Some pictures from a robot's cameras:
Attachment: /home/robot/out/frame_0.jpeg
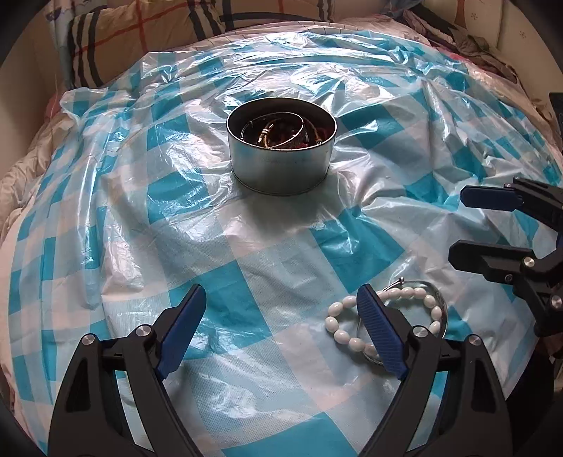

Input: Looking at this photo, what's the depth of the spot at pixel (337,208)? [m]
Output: 0.171 meters
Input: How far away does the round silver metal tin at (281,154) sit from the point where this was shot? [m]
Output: 0.151 meters
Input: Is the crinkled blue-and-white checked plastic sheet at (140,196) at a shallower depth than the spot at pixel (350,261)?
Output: nope
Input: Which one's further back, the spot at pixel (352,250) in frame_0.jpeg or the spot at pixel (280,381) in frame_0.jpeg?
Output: the spot at pixel (352,250) in frame_0.jpeg
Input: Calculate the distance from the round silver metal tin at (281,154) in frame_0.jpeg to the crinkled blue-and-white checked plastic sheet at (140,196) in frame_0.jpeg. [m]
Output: 0.135 meters
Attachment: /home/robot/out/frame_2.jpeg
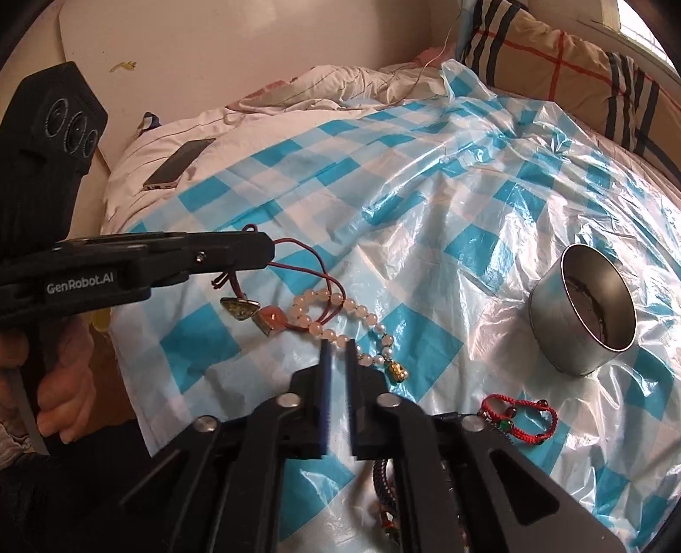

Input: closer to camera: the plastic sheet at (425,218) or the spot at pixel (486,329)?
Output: the spot at pixel (486,329)
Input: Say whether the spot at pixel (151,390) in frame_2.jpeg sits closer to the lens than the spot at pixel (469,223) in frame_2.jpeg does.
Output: yep
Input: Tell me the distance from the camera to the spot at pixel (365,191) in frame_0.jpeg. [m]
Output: 0.178 meters
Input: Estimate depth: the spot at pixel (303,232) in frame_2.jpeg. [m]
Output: 0.258 meters
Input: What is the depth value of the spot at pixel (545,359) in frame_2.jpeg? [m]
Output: 0.153 meters
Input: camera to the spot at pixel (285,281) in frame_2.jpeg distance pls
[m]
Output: 0.208 meters
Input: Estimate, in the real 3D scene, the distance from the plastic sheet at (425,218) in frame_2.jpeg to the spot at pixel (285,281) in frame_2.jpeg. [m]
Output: 0.139 meters
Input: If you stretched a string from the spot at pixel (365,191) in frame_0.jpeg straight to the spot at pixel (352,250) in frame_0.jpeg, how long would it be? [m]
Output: 0.062 meters
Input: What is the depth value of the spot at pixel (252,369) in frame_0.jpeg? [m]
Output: 0.100 meters
